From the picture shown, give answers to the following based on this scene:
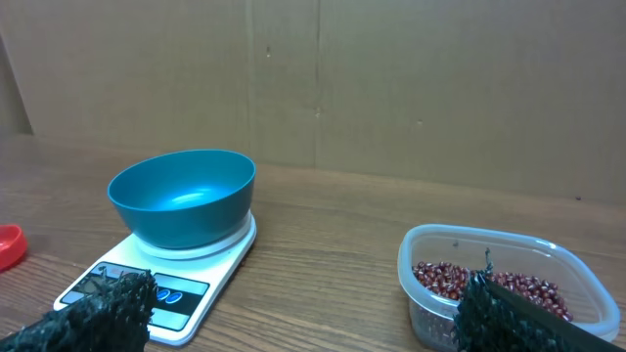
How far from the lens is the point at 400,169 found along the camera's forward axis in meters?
0.62

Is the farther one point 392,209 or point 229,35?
point 229,35

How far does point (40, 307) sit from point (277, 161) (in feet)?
1.47

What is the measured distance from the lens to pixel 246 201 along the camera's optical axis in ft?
1.23

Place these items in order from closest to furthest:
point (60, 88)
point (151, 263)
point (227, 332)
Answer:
point (227, 332), point (151, 263), point (60, 88)

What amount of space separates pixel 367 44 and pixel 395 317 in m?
0.43

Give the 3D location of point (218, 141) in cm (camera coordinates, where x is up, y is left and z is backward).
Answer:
(7.4, 20.4, -70.5)

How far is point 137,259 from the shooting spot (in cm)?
35.9

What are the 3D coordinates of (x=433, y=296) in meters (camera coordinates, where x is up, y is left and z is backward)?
(-0.095, -0.096, -0.245)

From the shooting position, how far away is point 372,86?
572mm

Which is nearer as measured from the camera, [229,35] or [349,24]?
[349,24]

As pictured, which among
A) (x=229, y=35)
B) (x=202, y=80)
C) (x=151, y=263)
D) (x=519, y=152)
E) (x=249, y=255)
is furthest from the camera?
(x=202, y=80)

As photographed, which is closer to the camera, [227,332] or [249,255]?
[227,332]

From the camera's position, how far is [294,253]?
408mm

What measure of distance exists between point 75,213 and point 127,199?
19.2 centimetres

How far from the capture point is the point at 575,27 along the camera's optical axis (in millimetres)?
460

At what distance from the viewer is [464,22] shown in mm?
496

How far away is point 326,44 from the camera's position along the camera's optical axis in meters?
0.56

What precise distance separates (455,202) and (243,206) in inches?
14.12

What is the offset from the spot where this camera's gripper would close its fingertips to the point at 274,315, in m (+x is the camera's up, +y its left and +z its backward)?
(-0.107, 0.036, -0.224)

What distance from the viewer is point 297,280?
364 mm

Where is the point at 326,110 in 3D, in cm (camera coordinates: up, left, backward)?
(12.4, -3.1, -61.2)

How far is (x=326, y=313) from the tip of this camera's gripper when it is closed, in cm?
25.1

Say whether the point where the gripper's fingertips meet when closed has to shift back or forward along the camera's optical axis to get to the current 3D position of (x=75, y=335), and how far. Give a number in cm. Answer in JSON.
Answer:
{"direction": "back", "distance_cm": 3.0}

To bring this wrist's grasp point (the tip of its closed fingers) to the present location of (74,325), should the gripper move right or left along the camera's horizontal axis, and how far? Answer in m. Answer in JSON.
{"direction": "left", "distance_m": 0.048}

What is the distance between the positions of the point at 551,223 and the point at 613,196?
162 millimetres

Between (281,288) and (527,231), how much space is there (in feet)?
1.19
